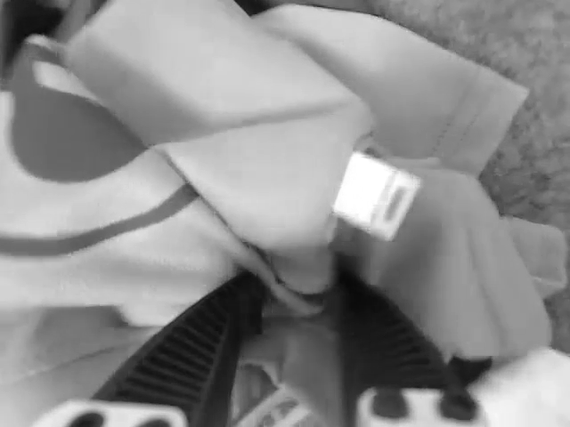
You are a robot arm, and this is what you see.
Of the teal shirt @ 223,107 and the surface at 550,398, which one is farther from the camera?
surface at 550,398
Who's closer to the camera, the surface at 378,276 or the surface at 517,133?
surface at 378,276
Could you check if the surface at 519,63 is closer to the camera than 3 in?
No.
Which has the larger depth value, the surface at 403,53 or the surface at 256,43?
surface at 403,53
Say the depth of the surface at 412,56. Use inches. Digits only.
5.2
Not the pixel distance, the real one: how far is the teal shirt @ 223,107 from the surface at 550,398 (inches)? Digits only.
5.6
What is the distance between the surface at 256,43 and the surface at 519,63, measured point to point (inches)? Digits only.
4.5
